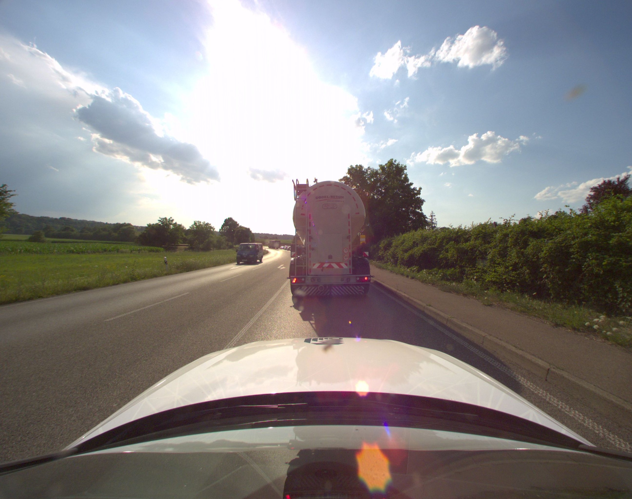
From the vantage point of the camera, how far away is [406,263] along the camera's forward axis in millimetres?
13450

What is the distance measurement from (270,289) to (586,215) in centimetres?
960

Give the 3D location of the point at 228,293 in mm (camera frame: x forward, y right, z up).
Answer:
(8260, -3204, -1561)

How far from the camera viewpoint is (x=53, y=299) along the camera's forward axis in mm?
7323

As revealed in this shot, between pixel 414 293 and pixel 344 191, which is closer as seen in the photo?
pixel 414 293

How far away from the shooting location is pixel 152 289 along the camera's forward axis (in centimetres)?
904

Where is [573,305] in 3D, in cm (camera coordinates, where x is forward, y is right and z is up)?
(502, 537, -121)

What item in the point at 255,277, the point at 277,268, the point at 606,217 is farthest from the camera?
the point at 277,268

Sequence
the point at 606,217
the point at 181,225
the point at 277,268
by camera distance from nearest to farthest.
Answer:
the point at 606,217, the point at 277,268, the point at 181,225

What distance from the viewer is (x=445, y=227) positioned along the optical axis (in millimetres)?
11787

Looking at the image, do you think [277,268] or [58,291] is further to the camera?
[277,268]

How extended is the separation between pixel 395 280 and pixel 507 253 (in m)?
4.19

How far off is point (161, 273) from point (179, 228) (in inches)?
2798

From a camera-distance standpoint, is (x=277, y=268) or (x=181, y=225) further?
(x=181, y=225)

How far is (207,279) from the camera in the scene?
1186 centimetres

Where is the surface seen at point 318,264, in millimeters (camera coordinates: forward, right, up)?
(7226, -48, -510)

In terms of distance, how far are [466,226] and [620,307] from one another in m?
7.05

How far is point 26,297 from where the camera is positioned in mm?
7225

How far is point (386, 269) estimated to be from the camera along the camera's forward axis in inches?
608

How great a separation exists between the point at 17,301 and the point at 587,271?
1454 cm

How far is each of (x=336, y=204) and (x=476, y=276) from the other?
16.8 ft

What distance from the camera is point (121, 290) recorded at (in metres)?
8.93

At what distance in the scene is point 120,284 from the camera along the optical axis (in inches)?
405
